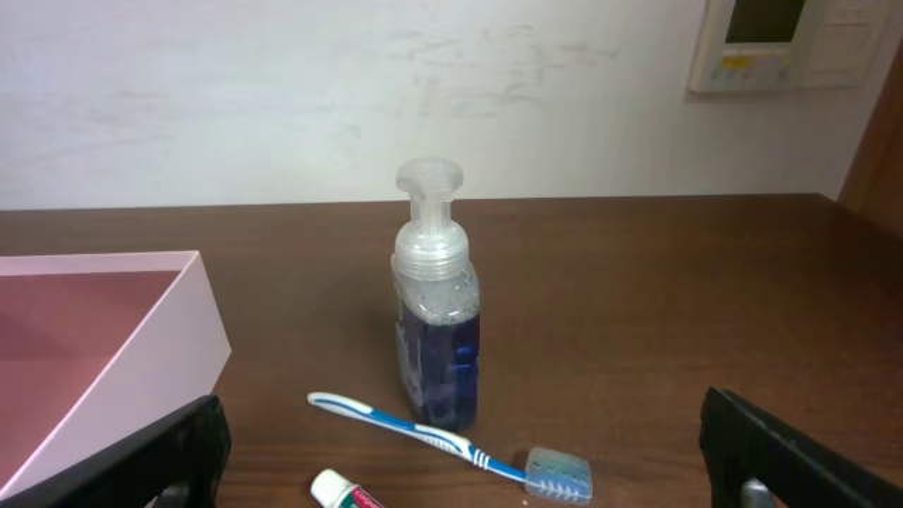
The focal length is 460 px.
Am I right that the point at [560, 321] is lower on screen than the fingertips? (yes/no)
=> No
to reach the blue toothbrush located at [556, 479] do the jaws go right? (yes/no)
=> Yes
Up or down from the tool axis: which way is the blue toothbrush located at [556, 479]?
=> Down
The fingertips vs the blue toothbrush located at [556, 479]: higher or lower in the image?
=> Higher
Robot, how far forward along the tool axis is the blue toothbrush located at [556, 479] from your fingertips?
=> 105 millimetres
